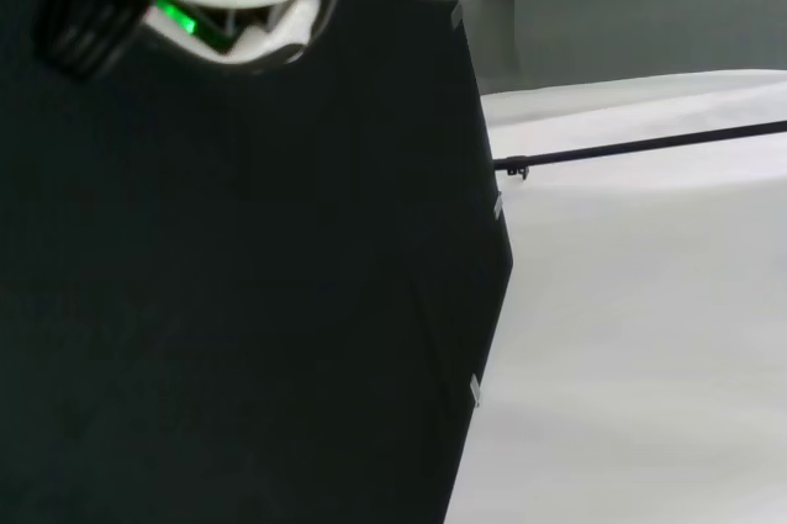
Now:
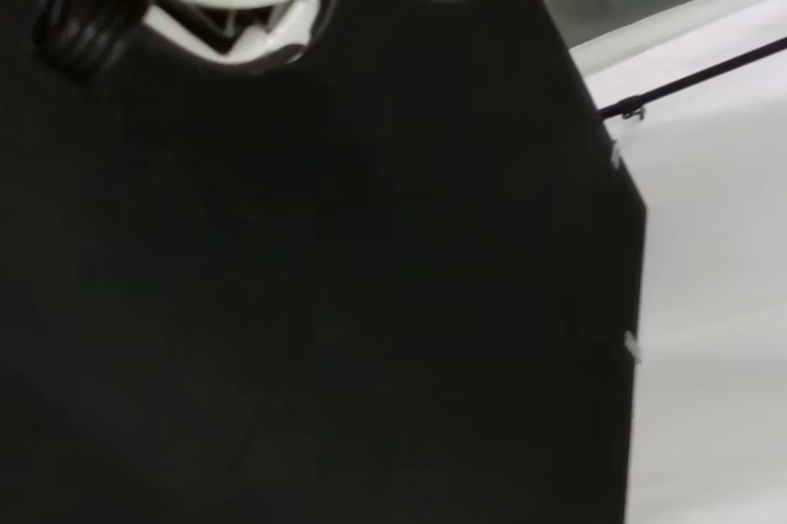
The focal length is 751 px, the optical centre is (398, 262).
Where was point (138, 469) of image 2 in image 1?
out of view
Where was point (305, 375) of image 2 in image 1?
[169, 353]
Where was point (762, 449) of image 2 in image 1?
[573, 510]
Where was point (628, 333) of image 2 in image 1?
[474, 376]
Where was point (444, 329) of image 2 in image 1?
[314, 336]
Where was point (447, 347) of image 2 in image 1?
[313, 354]
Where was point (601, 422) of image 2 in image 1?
[433, 457]
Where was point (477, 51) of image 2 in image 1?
[403, 72]
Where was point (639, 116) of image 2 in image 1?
[522, 176]
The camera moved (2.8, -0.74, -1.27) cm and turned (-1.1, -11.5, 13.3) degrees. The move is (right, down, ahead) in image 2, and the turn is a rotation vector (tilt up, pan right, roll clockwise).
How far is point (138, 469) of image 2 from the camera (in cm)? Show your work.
Same point in image 1: out of view, so can't triangulate
Estimated depth ≈ 34.9 cm
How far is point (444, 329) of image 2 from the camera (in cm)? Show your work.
Same point in image 1: (314, 336)
Lens distortion: small
Corrected for the turn = (314, 336) rotated by (1.1, 11.5, -13.3) degrees = (482, 321)
Parallax in x = 482 − 444 = 38 px
Pixels from centre = 482 − 398 = 84 px
Depth = (focal length × move right − pixels from centre × move ahead) ÷ parallax = (751 × 2.8 − 84 × (-1.27)) ÷ 38 = (2102.8 − (-106.68)) ÷ 38 = 2209.48 ÷ 38 = 58.1 cm
